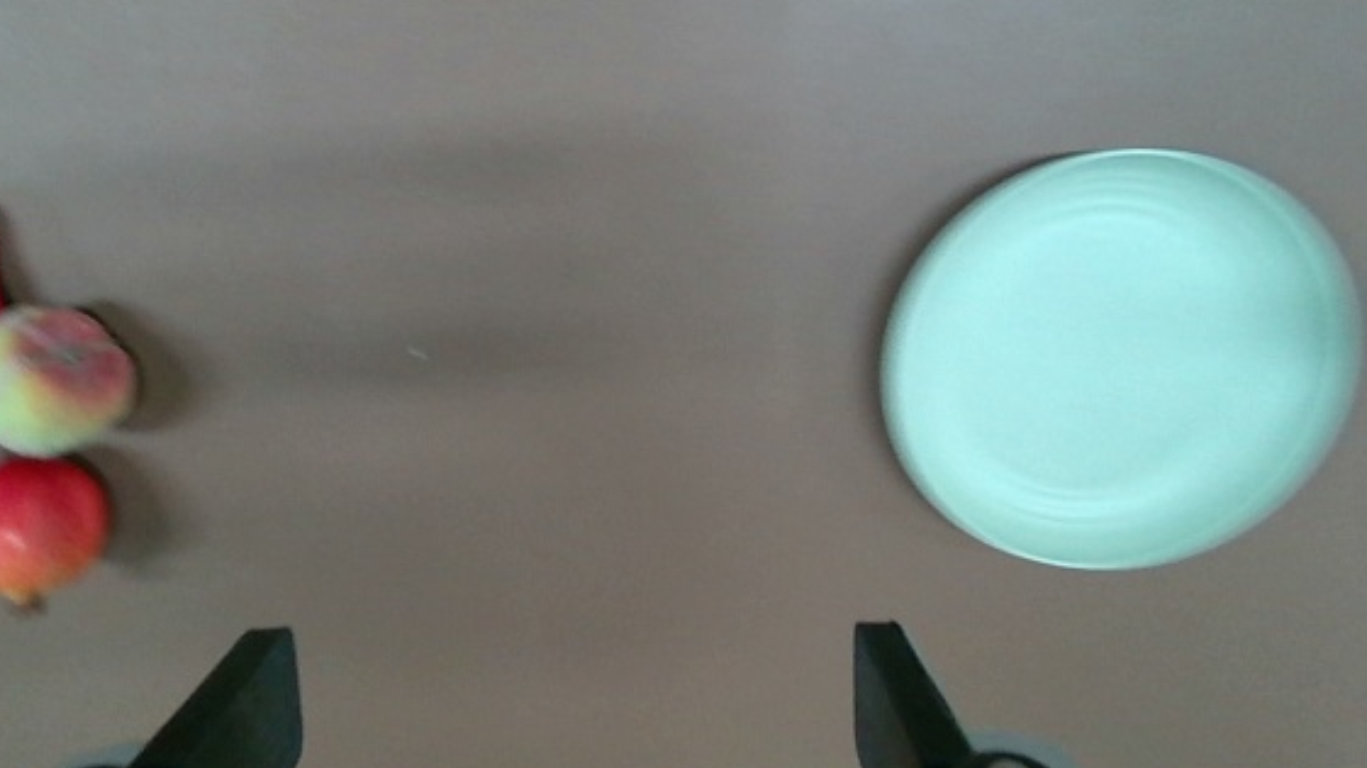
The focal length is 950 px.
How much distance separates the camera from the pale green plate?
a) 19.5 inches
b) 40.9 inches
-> a)
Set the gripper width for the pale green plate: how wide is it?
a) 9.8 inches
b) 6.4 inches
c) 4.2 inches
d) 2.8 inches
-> a)
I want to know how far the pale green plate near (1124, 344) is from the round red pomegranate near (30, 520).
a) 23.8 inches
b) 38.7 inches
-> a)
